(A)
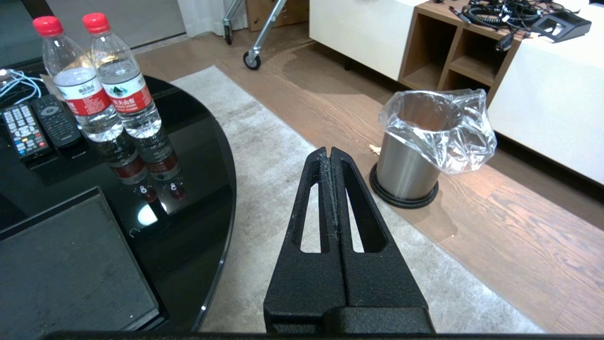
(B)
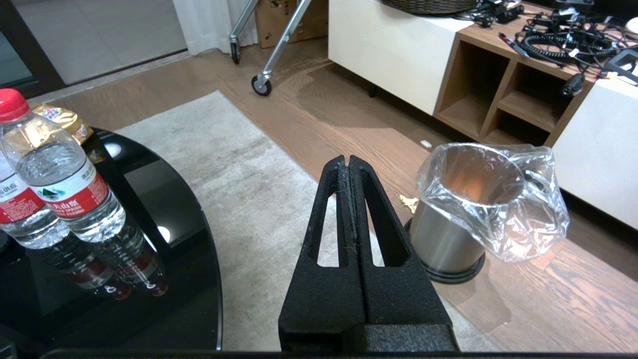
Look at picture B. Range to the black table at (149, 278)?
around 40.4 cm

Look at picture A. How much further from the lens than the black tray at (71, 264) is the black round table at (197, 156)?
around 15.5 cm

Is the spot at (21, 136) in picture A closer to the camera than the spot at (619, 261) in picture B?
yes

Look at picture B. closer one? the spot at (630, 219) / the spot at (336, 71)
the spot at (630, 219)

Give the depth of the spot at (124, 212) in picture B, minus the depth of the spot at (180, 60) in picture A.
-132.5 cm

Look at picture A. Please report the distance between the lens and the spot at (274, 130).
around 130.6 cm

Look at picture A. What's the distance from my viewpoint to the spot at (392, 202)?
around 101.1 cm

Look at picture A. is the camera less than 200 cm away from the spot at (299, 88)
yes

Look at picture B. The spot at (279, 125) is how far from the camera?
around 137.5 cm

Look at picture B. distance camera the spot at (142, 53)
around 189.0 cm

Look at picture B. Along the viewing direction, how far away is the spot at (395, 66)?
around 123.8 cm

